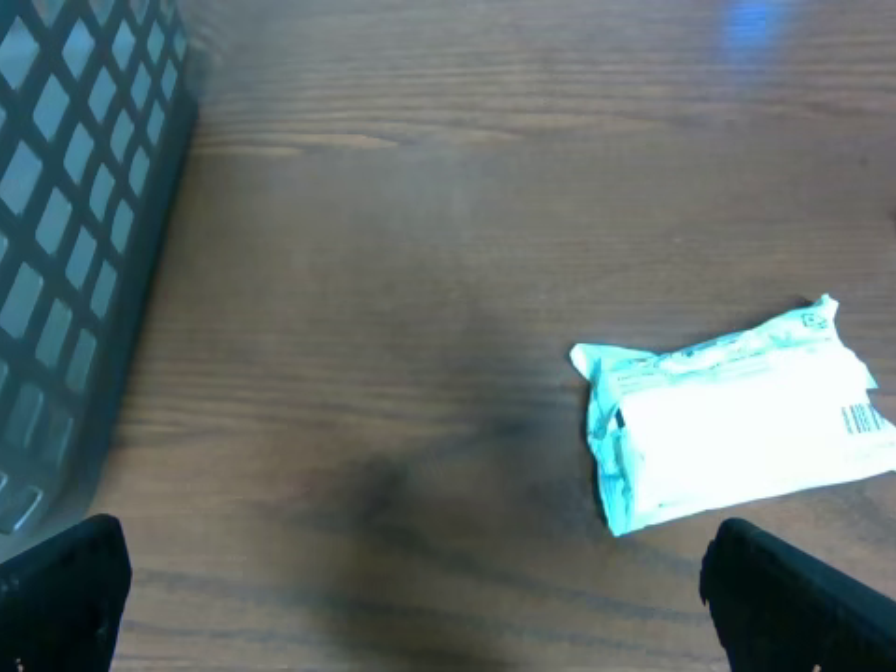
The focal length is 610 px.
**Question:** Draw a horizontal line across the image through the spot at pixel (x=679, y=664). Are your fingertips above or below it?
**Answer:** In the image, the fingertips are above the spot at pixel (x=679, y=664).

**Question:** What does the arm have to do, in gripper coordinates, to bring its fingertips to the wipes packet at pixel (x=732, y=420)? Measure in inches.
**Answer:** In the end effector's own frame, reaching the wipes packet at pixel (x=732, y=420) takes a move of 5.0 inches to the right, 2.5 inches down and 5.1 inches forward.

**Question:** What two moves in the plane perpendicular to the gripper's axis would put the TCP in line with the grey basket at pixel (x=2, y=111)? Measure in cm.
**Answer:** Aligning the claw with the grey basket at pixel (x=2, y=111) in the end effector's frame takes 13.5 centimeters to the left and 5.2 centimeters up.

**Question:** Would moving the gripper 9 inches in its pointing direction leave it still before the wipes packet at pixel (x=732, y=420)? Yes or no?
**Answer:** No.

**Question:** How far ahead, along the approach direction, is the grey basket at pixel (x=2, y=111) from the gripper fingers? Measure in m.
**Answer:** 0.141 meters more.

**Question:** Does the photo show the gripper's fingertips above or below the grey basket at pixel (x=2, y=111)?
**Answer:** The gripper's fingertips appear below the grey basket at pixel (x=2, y=111) in the photo.

